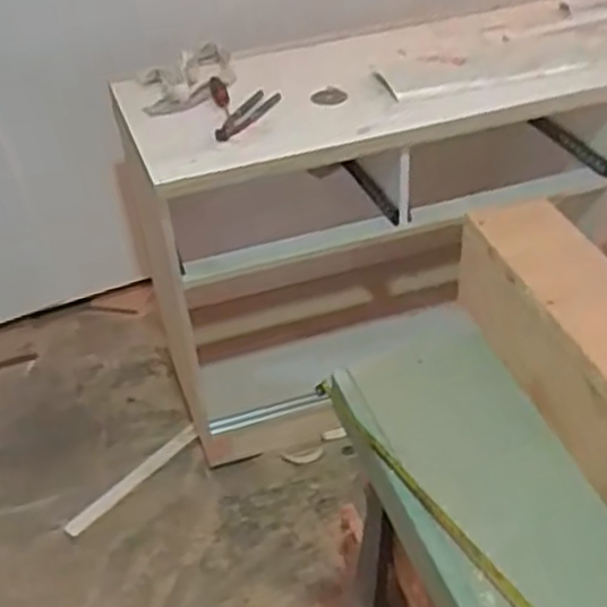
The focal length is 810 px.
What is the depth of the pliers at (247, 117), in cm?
167.5
